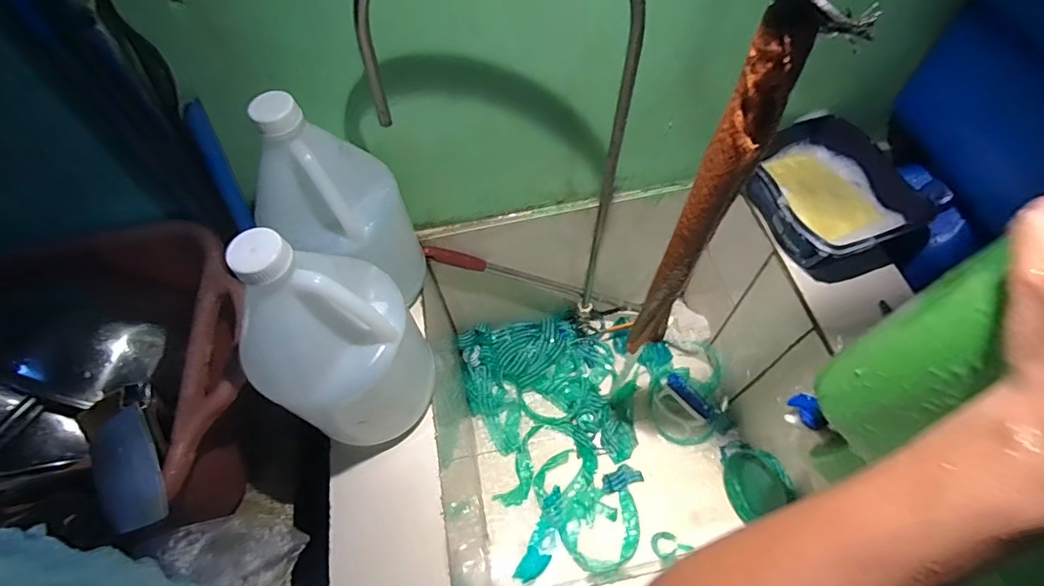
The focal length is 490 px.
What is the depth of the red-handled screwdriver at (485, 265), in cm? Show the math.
Opposite edges: (422, 250), (582, 292)
Physical span parallel to the image plane ≈ 27.1 cm
Span in the image = √((582 − 422)² + (292 − 250)²) = 165 px
Depth = focal length × physical span ÷ span in the image = 490 × 27.1 ÷ 165 = 80.5 cm
